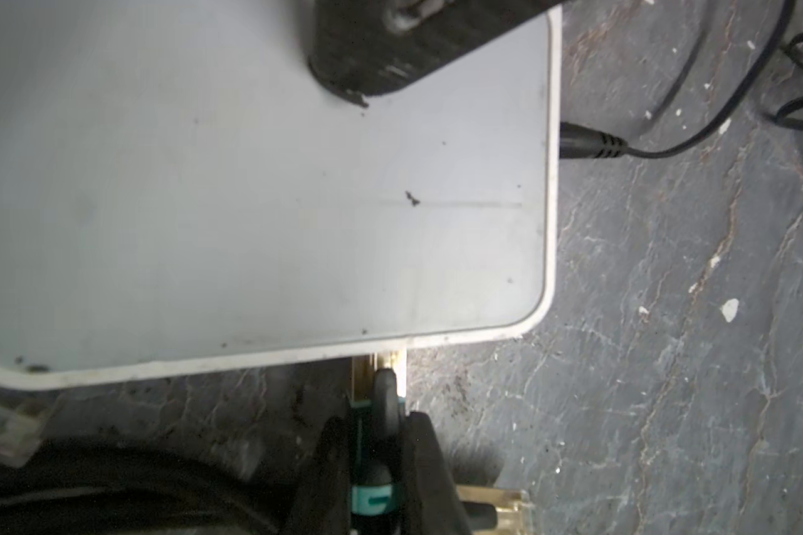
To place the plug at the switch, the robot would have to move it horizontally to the left in the image.
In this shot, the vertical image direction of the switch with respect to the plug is up.
